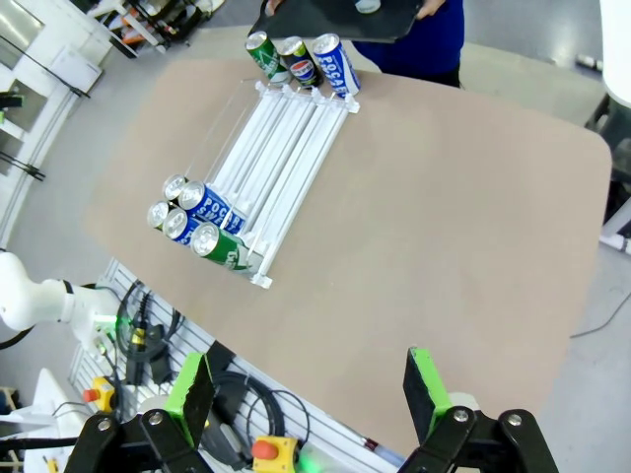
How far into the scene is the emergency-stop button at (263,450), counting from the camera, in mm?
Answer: Maybe 563 millimetres.
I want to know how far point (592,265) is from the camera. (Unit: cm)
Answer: 41.9 centimetres.
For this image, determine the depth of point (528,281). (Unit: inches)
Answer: Somewhere near 17.8 inches.
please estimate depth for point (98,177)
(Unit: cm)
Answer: 250.4 centimetres.
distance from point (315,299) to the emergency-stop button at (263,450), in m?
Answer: About 0.293 metres, straight-line.
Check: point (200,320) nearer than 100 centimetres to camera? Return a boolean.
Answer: True
